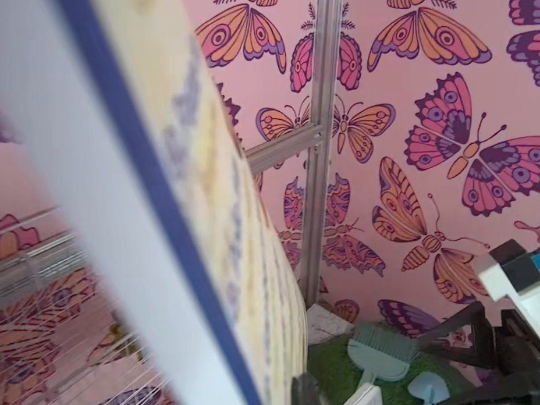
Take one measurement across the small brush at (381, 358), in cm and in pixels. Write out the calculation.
Physical size ~ 11.9 cm
Edge pixels: (347, 346), (408, 368)
Size in pixels = sqrt((408 - 347)**2 + (368 - 346)**2) = 65 px
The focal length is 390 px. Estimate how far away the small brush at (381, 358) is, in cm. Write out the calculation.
Distance = focal length * physical size / size in pixels = 390 * 11.9 / 65 = 71.4 cm
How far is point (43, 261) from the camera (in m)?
0.39
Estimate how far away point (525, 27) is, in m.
0.56
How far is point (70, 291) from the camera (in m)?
0.47
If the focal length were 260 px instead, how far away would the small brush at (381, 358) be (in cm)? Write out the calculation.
Distance = focal length * physical size / size in pixels = 260 * 11.9 / 65 = 47.6 cm
